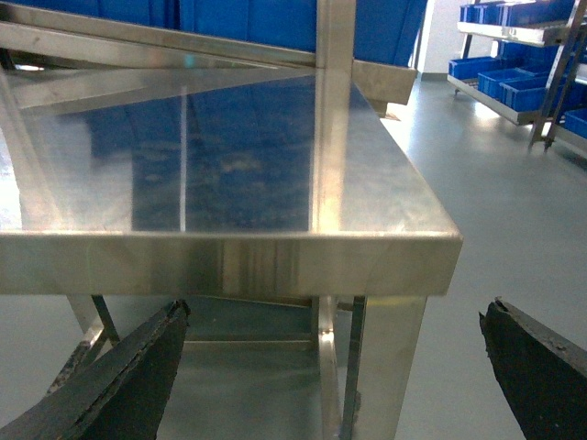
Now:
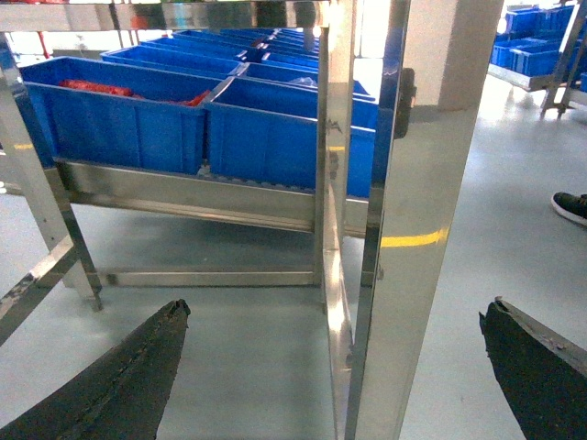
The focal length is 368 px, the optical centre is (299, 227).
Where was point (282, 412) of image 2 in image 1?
out of view
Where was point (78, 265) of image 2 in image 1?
[107, 342]
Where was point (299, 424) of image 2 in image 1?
out of view
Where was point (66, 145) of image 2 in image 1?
hidden
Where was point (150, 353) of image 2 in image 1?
on the gripper
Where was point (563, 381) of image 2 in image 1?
on the gripper
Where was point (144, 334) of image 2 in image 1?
on the gripper
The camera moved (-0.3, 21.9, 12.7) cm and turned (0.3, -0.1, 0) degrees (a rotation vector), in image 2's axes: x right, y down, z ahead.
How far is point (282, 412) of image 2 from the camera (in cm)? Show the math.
Same point in image 1: out of view, so can't triangulate
Estimated depth ≈ 68.5 cm
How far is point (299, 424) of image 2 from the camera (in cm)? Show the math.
Same point in image 1: out of view, so can't triangulate
Estimated depth ≈ 66.7 cm
